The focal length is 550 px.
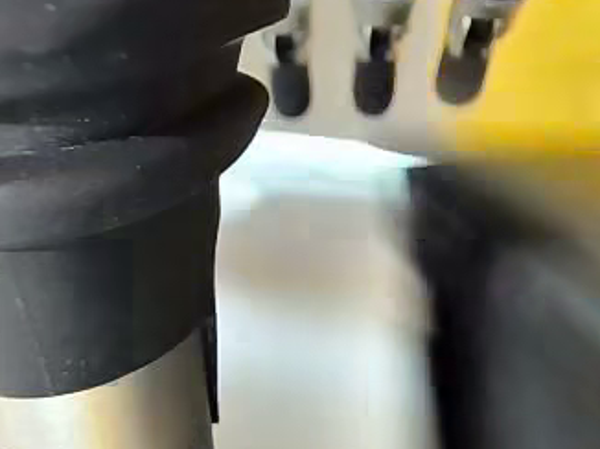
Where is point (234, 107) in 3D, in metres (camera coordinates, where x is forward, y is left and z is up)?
(0.072, 0.009, 0.015)

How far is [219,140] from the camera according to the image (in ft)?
0.229

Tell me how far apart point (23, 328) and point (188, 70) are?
4.1cm

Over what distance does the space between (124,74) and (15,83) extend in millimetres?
10

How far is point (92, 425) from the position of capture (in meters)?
0.088

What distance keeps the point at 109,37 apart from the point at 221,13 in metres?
0.015

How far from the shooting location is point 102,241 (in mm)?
70

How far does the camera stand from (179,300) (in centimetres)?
8.5

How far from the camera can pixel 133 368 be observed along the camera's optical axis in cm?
8.5

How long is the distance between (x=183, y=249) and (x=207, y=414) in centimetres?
4.0

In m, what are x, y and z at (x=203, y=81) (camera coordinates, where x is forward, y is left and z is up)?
(0.066, 0.012, 0.017)

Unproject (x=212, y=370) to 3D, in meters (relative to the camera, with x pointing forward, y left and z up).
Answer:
(0.106, 0.016, -0.027)

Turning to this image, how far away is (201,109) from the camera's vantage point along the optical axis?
68 mm

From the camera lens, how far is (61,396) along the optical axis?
8.4 centimetres

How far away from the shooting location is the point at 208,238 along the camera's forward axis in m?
0.085

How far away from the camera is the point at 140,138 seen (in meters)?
0.063
